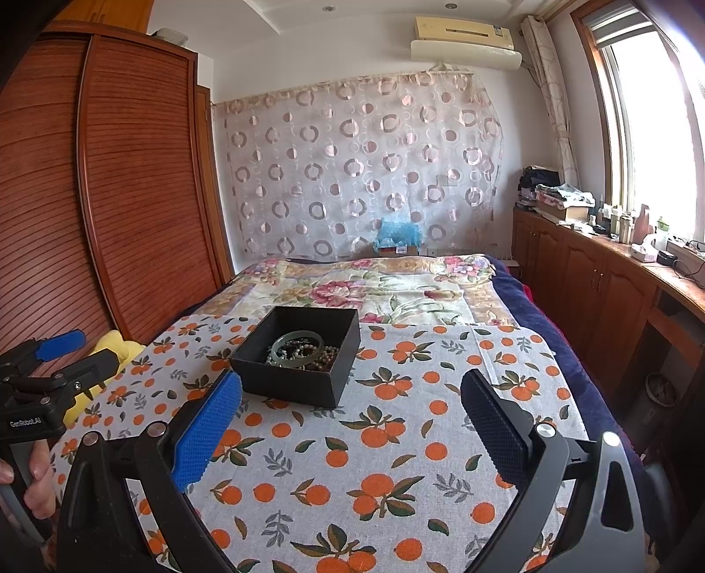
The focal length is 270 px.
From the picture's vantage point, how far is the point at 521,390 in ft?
0.856

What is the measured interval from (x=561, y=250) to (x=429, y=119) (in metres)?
1.322

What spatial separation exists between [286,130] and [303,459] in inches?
88.57

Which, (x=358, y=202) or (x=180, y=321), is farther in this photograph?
(x=358, y=202)

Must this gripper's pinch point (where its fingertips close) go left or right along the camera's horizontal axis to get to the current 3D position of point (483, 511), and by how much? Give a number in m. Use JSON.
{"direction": "right", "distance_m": 0.108}

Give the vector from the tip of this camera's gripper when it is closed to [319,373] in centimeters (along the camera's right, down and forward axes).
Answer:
(-3.2, 3.9, 13.0)

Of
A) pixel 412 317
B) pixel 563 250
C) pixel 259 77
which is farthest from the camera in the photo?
pixel 259 77

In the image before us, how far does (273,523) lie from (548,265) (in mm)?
1894

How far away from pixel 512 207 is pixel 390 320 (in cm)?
168.3

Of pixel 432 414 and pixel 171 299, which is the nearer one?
pixel 432 414

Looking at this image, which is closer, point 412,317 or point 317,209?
point 412,317

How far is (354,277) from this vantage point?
1.374 metres

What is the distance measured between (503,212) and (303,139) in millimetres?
1705

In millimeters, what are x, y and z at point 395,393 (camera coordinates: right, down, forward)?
(51, 110, 295)

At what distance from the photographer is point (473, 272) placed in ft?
4.205

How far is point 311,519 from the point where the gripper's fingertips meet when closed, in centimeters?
15.7

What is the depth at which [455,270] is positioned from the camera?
4.342 feet

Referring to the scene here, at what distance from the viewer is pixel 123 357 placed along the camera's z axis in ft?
1.749

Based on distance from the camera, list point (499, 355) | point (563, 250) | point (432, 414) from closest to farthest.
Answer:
point (432, 414), point (499, 355), point (563, 250)

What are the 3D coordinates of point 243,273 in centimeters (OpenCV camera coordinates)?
(-62.9, -13.8, 149.7)

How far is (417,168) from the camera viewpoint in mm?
1876

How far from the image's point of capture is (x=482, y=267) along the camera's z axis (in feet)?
4.267

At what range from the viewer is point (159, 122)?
2.643 ft

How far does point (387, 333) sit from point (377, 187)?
183.7 cm

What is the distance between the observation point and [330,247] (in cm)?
223.3

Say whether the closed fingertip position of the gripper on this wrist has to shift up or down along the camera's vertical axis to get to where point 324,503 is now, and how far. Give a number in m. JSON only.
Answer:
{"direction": "down", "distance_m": 0.140}

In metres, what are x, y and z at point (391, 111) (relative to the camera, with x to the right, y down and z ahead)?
(0.305, -1.407, 1.693)
